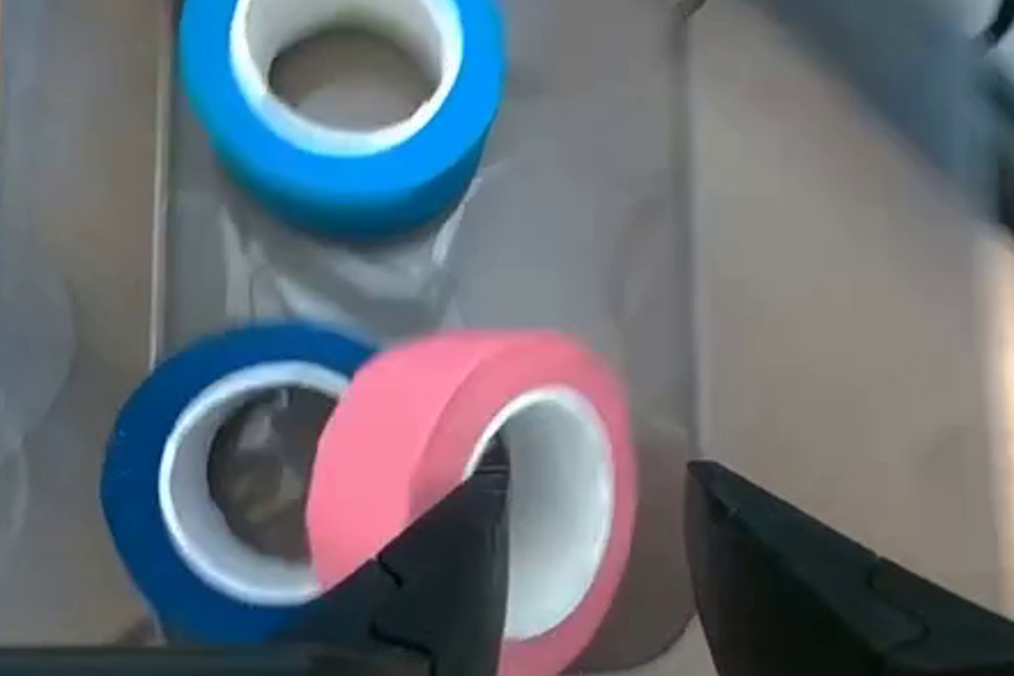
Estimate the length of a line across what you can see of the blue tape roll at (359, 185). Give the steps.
Actual size ≈ 5.8 cm
Edge pixels: (187, 91), (500, 91)
Size in the image = 500 - 187 = 313 px
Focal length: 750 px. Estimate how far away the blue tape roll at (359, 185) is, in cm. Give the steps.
Depth = focal length · actual size / size in the image = 750 · 5.8 / 313 = 13.9 cm
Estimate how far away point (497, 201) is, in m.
0.17
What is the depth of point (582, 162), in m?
0.18
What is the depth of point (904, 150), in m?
0.19
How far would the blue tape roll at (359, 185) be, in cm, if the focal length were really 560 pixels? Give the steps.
Depth = focal length · actual size / size in the image = 560 · 5.8 / 313 = 10.4 cm
